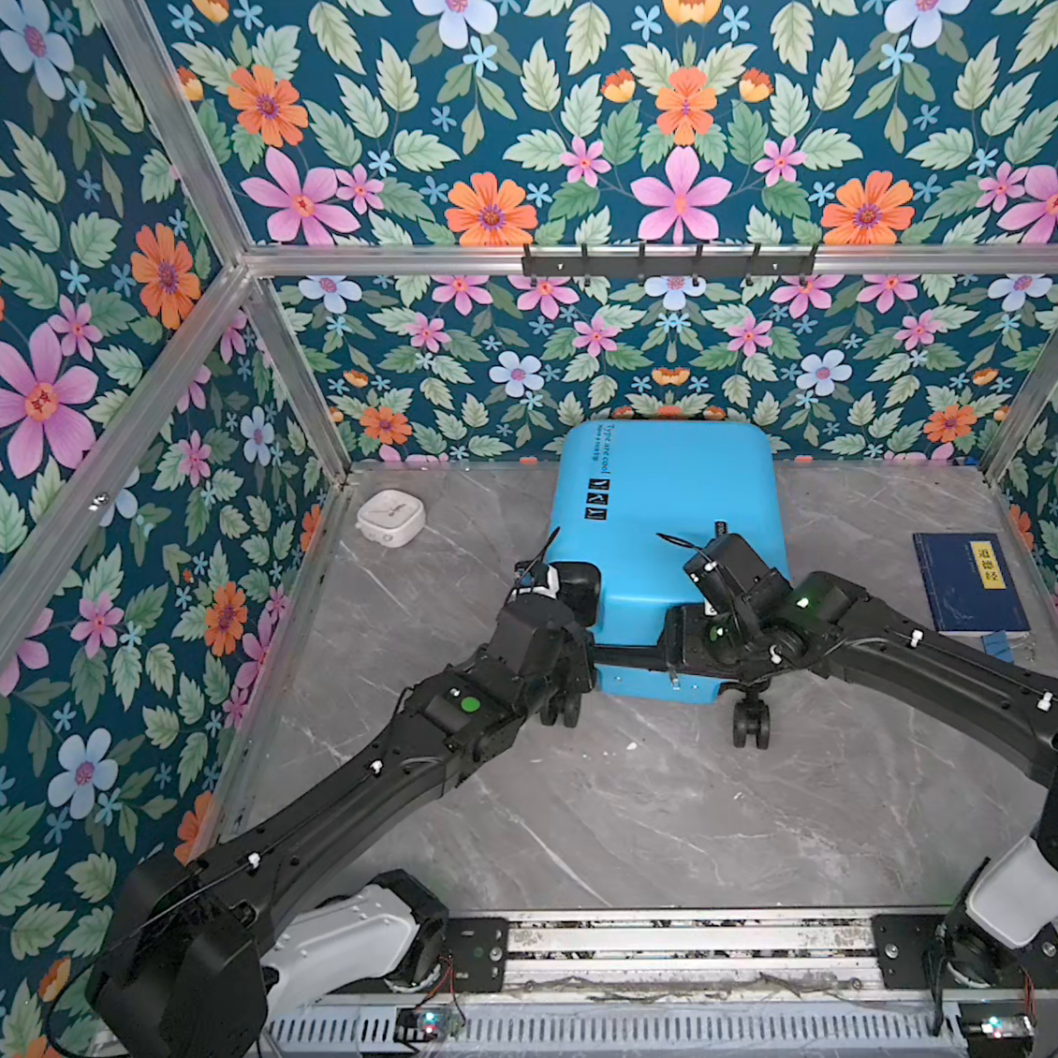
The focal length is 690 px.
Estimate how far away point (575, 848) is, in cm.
82.7
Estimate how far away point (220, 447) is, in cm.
93.7
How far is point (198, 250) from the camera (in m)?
0.883
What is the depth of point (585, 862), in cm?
81.8
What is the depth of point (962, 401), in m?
1.155
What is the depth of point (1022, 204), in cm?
89.8
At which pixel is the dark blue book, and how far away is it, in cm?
(971, 587), 105.3 cm
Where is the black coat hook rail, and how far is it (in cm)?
(642, 266), 93.2 cm
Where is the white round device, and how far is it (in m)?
(391, 518), 1.102 m
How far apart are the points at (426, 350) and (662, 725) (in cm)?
67.2
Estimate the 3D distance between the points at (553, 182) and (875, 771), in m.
0.861
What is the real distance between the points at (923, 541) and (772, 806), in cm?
50.4
